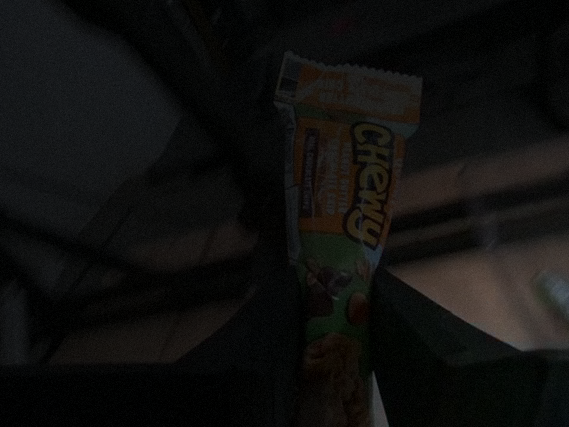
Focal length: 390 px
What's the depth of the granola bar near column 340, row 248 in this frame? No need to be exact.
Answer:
Roughly 9 centimeters
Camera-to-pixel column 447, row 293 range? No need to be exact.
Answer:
Roughly 37 centimeters
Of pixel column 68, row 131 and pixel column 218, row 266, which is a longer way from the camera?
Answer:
Pixel column 68, row 131
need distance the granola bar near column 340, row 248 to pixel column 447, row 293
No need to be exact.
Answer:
Roughly 33 centimeters
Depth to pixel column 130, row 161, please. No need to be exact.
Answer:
Roughly 346 centimeters
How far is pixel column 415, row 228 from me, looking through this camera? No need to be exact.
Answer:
Roughly 45 centimeters
